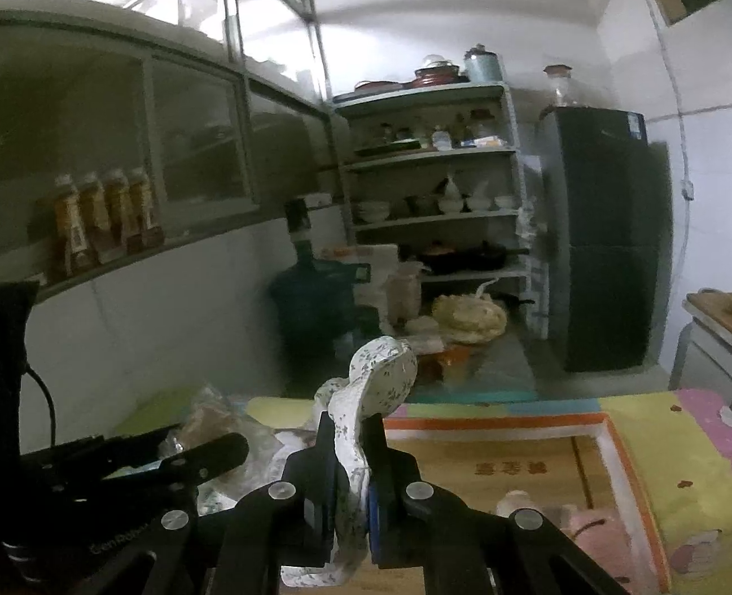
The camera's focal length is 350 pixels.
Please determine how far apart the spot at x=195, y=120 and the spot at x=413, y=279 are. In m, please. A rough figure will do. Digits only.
1.03
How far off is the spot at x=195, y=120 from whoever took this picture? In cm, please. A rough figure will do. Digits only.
88
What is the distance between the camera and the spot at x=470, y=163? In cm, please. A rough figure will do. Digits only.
194
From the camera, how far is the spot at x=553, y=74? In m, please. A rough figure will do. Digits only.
1.55
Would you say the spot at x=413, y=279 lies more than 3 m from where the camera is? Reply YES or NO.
NO.
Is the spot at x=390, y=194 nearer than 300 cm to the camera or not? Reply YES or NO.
YES.
